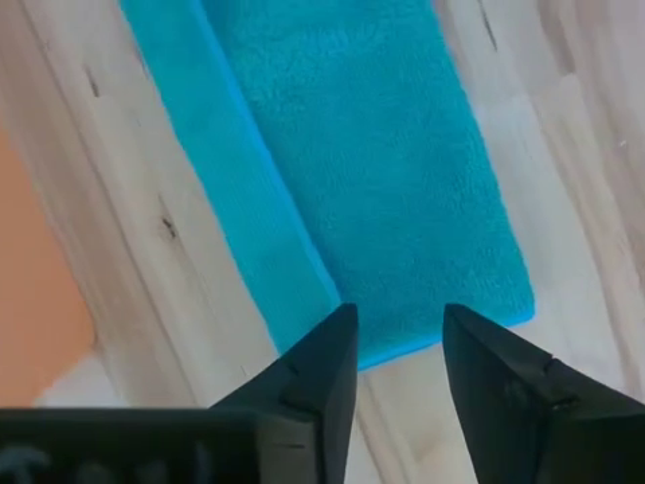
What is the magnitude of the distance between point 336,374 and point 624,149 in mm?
190

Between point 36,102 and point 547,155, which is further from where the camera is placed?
point 36,102

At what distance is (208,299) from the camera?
0.223 metres

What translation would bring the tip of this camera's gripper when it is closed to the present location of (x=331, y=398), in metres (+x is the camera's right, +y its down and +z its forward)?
(-0.019, 0.004, -0.044)

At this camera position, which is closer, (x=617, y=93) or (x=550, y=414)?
(x=550, y=414)

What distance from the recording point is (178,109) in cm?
21.2

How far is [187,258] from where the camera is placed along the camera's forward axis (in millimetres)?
222

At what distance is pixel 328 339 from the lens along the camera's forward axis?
8.3 centimetres

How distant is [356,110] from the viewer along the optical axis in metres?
0.199

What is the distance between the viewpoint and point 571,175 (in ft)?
0.627

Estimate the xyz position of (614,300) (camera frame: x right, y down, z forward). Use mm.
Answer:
(139, 28, 195)

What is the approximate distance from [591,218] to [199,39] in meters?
0.198

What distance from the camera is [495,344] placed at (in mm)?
78

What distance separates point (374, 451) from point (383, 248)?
0.105 m

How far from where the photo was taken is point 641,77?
0.182 meters

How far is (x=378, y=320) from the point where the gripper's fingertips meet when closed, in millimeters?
99

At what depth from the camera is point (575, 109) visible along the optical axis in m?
0.187

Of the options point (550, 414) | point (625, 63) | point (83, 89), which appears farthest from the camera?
point (83, 89)

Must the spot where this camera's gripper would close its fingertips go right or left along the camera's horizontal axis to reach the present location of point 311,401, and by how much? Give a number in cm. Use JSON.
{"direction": "left", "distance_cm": 2.1}

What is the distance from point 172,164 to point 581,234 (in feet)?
0.647

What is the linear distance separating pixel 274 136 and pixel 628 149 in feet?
0.531

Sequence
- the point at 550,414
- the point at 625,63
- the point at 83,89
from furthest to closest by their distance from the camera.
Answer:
the point at 83,89 > the point at 625,63 > the point at 550,414

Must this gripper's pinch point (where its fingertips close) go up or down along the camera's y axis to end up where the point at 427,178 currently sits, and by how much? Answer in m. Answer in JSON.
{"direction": "up", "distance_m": 0.048}

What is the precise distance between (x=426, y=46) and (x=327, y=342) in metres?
0.159

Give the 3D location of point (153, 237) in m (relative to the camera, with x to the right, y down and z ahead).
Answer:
(-0.083, -0.002, 0.223)

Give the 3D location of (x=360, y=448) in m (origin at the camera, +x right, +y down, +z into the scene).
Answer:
(0.020, 0.106, 0.221)

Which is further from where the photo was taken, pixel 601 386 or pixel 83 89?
pixel 83 89
